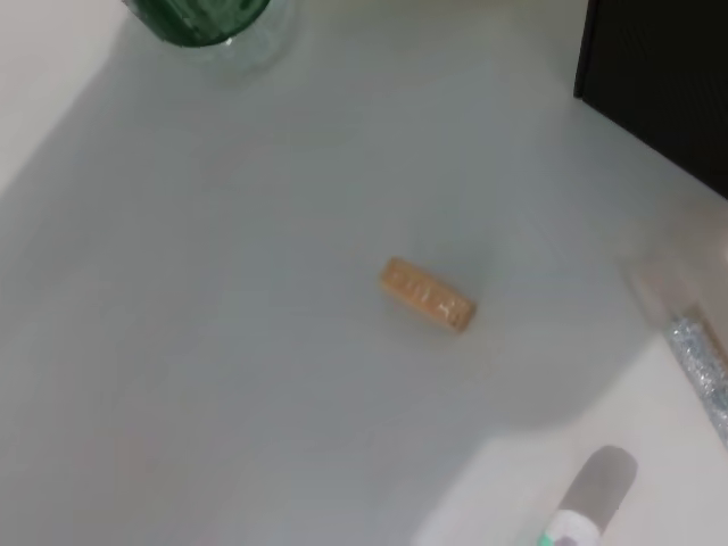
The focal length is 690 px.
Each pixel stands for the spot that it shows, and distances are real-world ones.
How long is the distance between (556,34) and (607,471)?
157 millimetres

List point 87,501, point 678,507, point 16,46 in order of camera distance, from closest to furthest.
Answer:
point 678,507 → point 87,501 → point 16,46

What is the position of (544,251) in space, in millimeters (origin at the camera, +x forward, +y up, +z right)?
(242, 8, 61)

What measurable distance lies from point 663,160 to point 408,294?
100mm

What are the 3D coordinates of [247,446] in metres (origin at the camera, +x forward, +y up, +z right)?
(0.250, -0.062, -0.045)

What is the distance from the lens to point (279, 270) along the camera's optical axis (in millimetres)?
261

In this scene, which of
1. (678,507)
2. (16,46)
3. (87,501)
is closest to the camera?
(678,507)

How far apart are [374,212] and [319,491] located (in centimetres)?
10.3

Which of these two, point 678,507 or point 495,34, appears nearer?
point 678,507

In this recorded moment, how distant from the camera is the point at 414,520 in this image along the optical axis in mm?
233

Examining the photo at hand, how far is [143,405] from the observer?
0.261 meters

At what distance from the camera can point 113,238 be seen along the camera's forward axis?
27.8 cm

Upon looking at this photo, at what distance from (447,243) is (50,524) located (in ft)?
0.594

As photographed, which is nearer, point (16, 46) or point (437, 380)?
point (437, 380)

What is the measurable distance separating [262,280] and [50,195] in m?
0.101

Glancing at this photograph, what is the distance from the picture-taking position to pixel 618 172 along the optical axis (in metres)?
0.243

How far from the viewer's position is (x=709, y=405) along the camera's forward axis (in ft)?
0.718

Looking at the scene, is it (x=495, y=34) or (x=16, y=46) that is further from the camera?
(x=16, y=46)

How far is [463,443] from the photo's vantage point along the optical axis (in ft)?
0.771

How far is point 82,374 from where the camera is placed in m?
0.269

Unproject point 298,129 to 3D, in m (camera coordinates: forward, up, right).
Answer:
(0.272, 0.057, -0.029)

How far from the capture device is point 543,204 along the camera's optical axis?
246 mm

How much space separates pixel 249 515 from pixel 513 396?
0.334 ft
